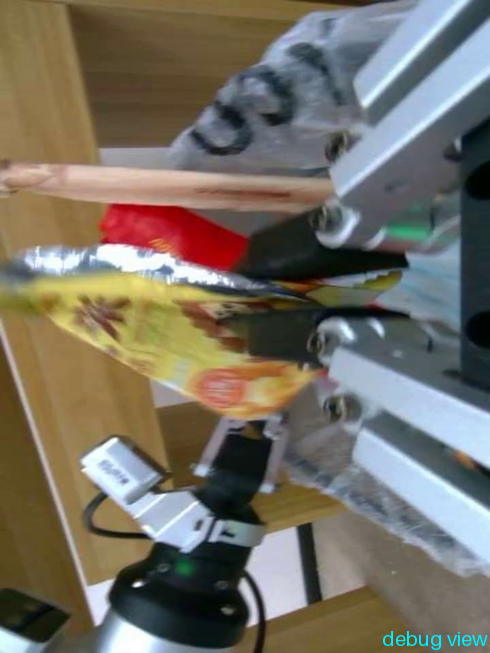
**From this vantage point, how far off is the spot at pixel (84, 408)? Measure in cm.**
Estimated at 32.8 centimetres.

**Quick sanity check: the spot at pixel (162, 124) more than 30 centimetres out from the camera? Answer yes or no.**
Yes.

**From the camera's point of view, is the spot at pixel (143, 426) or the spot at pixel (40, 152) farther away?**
The spot at pixel (143, 426) is deeper.

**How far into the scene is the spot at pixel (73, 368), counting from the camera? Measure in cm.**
31.8 centimetres or so.

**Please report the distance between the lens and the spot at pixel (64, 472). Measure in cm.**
About 33.5 centimetres from the camera.

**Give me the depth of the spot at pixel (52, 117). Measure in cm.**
About 27.6 centimetres.

